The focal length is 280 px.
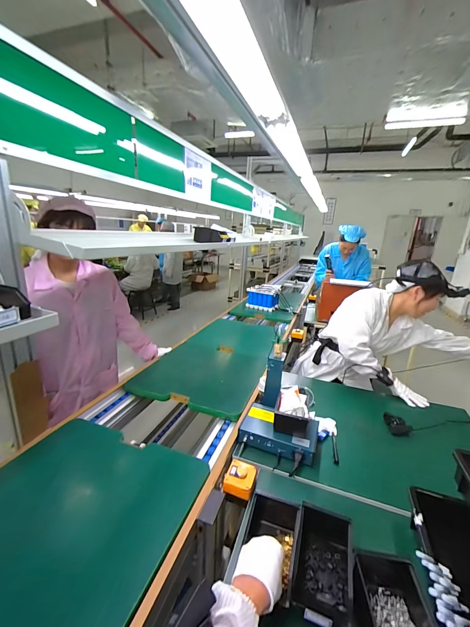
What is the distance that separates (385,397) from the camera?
1.17 metres

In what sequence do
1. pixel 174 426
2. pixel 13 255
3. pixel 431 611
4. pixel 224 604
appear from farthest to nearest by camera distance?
pixel 174 426
pixel 13 255
pixel 431 611
pixel 224 604

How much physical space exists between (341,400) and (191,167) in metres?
1.28

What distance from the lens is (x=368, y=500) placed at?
2.308 feet

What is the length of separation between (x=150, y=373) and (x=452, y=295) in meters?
1.30

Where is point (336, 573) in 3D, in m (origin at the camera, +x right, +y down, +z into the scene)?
(0.200, 0.512, 0.550)

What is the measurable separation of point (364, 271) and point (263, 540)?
90.22 inches

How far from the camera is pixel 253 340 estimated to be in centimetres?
211.5

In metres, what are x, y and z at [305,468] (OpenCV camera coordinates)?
(0.200, 0.441, 0.792)

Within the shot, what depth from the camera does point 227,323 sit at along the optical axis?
1.83 m

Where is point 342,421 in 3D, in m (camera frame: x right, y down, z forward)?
(0.382, 0.385, 0.990)

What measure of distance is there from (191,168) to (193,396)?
1082 mm

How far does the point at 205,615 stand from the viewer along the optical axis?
14.12 inches

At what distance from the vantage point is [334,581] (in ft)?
1.76

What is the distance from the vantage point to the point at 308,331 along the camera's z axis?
2074mm

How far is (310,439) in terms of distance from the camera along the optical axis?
81.3cm

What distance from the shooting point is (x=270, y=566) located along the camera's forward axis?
46.3 centimetres

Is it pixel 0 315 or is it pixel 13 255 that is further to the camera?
pixel 13 255

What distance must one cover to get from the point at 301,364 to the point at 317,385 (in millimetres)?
149

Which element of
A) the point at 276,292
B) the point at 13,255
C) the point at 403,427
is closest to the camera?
the point at 13,255

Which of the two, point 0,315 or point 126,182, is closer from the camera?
point 0,315

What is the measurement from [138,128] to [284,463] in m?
1.26

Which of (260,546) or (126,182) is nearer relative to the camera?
(260,546)
